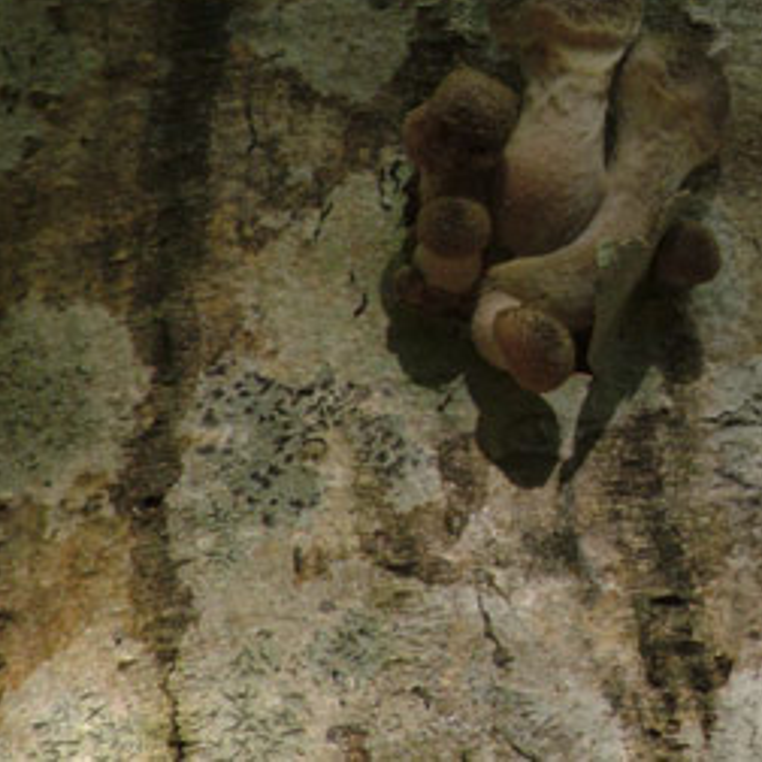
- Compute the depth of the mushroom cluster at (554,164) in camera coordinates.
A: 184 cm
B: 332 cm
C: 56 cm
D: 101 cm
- C
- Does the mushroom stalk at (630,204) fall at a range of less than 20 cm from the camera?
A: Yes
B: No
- B
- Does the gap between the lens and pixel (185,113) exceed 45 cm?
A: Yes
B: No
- A
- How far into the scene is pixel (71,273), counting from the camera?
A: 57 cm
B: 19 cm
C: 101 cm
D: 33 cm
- A
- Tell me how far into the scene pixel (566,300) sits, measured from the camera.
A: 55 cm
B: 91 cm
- A
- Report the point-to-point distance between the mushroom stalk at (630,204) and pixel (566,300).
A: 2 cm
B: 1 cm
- A
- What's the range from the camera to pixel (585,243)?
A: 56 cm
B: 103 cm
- A
